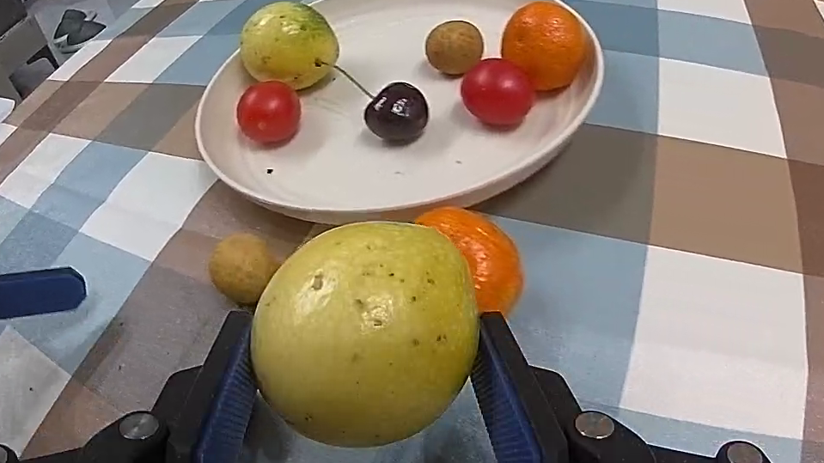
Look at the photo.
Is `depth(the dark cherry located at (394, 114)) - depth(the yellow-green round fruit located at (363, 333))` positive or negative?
positive
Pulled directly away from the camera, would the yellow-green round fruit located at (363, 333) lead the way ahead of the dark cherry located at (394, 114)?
no
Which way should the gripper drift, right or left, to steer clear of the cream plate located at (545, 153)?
left
